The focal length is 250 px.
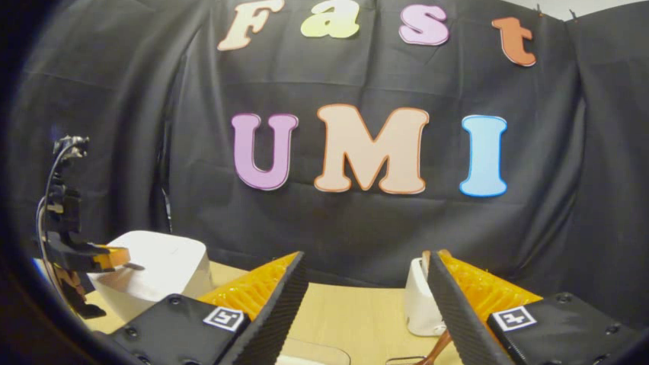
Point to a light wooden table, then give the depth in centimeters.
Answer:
[358,320], 54.1 centimeters

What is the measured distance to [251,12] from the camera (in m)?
0.806

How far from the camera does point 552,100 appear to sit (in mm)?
604

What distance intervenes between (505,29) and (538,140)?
1.979 ft

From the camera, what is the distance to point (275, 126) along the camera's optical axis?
0.859 meters

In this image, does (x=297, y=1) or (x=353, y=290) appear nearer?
(x=353, y=290)

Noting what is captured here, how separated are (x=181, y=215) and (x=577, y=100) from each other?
173.6 centimetres

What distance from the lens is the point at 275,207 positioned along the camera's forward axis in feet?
2.895

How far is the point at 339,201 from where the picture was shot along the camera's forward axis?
2.728 feet

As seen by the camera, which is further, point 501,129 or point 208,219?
point 208,219

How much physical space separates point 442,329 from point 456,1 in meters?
1.355

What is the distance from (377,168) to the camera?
2.597 ft

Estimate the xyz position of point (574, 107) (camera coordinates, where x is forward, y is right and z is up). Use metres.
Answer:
(0.557, 0.990, 0.319)

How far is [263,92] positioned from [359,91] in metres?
0.362

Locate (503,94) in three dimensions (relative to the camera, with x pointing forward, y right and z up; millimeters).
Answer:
(673, 643, 359)

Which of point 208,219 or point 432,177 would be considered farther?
point 208,219

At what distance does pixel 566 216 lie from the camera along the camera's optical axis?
585mm

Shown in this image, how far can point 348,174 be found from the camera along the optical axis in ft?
2.694
